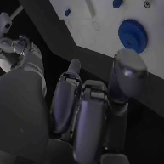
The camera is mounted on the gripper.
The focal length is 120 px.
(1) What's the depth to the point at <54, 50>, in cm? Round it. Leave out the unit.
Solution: 75
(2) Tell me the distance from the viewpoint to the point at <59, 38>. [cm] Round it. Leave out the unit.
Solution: 57
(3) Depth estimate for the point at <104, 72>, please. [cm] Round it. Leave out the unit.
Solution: 46
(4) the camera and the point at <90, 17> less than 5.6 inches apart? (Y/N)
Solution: N
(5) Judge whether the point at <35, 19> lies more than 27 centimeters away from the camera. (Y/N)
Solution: Y
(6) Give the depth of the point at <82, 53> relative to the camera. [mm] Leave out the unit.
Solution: 494
